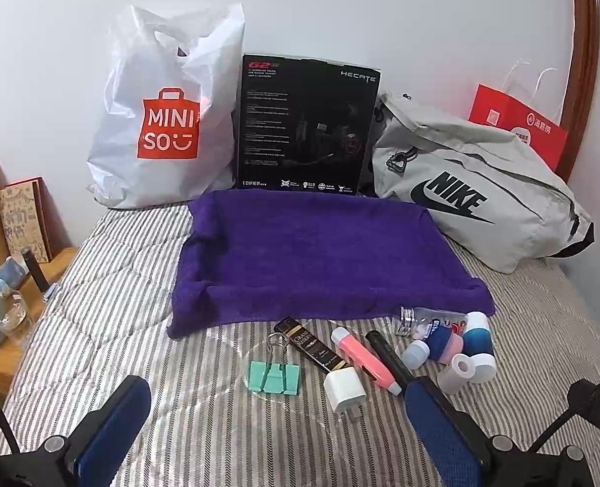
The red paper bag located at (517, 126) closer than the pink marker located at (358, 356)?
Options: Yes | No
No
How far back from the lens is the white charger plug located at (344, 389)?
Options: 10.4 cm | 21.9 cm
21.9 cm
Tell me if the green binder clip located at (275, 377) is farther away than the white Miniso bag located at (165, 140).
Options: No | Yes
No
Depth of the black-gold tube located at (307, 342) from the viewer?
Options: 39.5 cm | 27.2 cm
27.2 cm
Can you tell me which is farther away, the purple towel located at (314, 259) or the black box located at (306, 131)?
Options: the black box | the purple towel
the black box
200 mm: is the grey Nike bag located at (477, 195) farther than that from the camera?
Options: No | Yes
Yes
